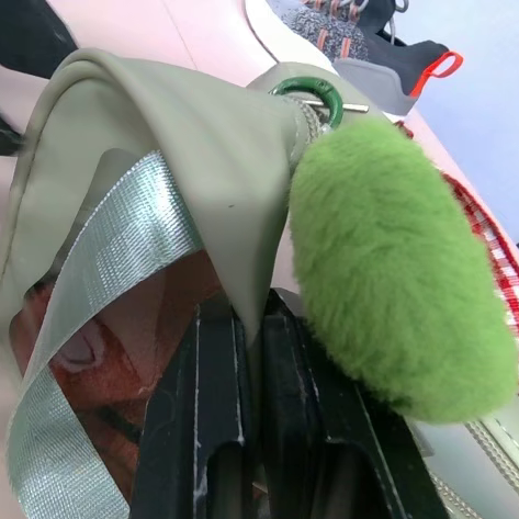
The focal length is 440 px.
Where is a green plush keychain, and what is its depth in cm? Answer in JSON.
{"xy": [398, 288], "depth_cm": 5.6}
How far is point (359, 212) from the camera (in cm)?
6.1
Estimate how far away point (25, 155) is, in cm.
12.4
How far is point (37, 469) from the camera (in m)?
0.110
